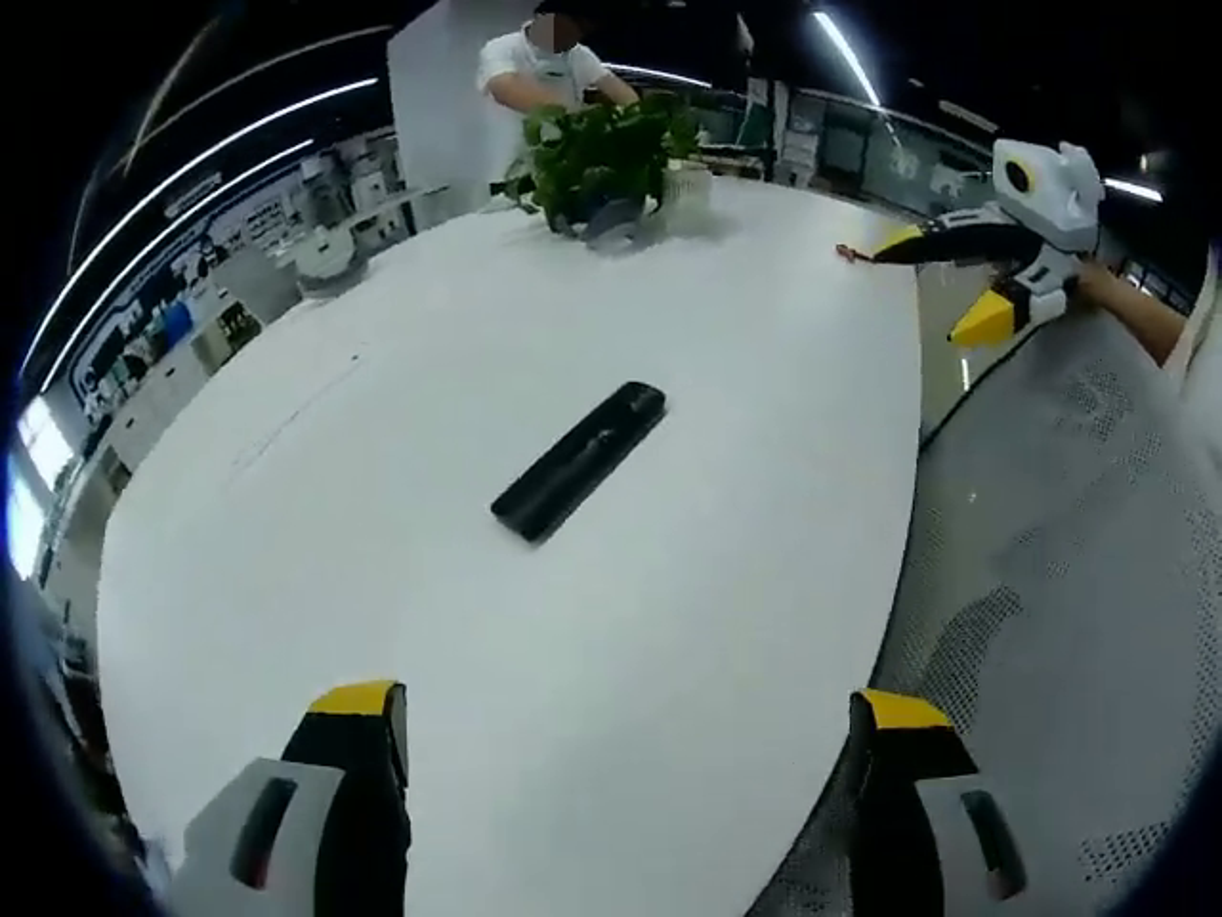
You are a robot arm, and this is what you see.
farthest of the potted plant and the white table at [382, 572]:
The potted plant.
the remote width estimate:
1.6 inches.
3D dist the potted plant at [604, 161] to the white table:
26.8 inches.
